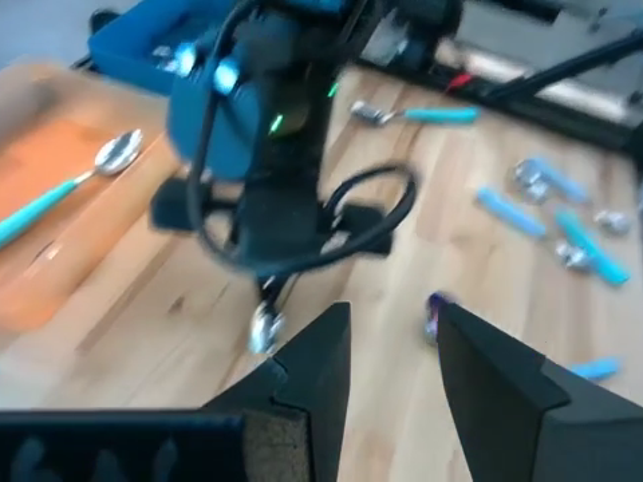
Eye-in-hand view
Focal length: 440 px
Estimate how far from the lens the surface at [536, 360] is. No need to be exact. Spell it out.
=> Seven centimetres
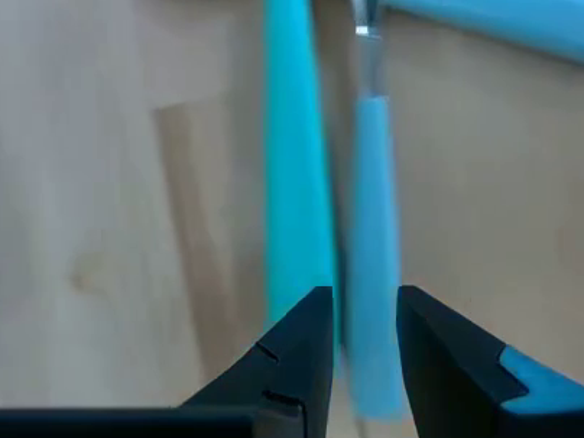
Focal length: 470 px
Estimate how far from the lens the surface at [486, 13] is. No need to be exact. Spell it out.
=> Twelve centimetres
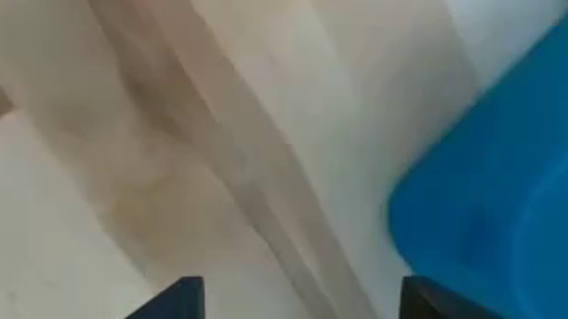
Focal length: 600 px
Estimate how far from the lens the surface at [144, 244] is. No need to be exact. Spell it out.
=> Seventeen centimetres
